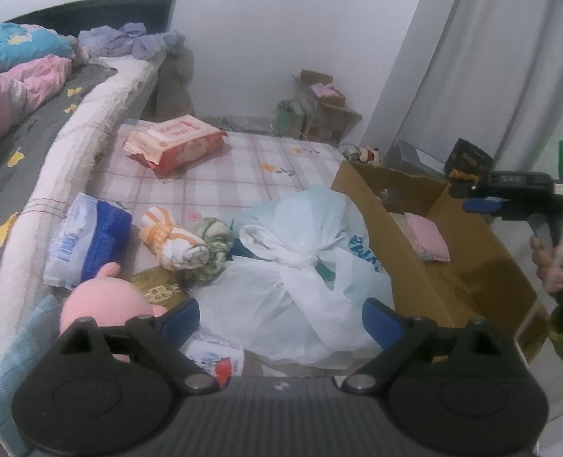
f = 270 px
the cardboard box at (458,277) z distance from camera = 1.6 ft
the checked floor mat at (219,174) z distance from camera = 1.7 ft
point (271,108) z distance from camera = 6.5 ft
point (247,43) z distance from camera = 5.2 ft
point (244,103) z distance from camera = 6.2 ft
